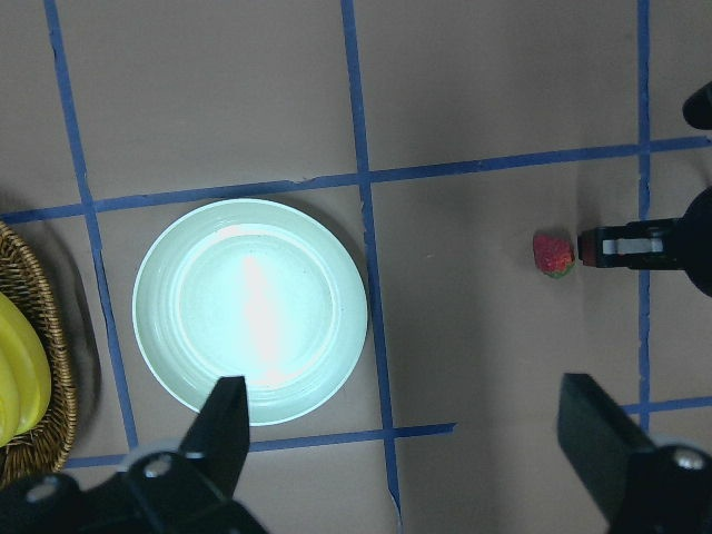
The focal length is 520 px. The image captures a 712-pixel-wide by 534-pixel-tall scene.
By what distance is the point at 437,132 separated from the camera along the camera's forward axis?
17.22 inches

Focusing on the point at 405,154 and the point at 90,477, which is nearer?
the point at 405,154

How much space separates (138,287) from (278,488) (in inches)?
9.07

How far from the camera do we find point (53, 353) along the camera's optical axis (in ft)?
1.45

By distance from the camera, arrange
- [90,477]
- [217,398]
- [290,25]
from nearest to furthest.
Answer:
[217,398]
[290,25]
[90,477]

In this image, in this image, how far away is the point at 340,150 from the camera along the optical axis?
1.442ft

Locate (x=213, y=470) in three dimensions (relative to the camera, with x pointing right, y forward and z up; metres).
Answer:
(-0.033, 0.113, -0.045)

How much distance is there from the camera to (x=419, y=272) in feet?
1.50

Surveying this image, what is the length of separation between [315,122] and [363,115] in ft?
0.13

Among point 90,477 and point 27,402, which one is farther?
point 90,477

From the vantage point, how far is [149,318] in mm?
448

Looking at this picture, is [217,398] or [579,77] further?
[579,77]

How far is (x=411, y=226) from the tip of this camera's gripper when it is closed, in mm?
303

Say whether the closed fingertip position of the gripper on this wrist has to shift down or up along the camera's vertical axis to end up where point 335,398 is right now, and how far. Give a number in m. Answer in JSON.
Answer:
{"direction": "down", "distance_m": 0.085}

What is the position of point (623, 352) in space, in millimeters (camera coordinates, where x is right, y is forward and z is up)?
(236, 474, -80)

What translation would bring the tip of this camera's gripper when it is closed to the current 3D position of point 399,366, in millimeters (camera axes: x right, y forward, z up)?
(20, 316, -54)

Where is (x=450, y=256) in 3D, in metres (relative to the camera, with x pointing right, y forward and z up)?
(0.075, 0.456, 0.008)

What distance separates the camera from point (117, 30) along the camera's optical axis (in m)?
0.42

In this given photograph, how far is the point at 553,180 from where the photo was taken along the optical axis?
0.45 meters

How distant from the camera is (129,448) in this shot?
0.49 metres

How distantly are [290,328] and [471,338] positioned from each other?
0.16 m

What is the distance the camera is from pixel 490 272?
0.46 metres

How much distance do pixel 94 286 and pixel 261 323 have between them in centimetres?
15.2

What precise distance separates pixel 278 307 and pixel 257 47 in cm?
21.8

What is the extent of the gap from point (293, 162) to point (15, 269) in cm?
25.4

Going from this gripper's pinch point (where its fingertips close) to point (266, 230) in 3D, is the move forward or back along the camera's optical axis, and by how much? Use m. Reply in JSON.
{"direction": "forward", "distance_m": 0.280}

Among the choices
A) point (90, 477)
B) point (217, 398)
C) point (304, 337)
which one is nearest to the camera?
point (217, 398)
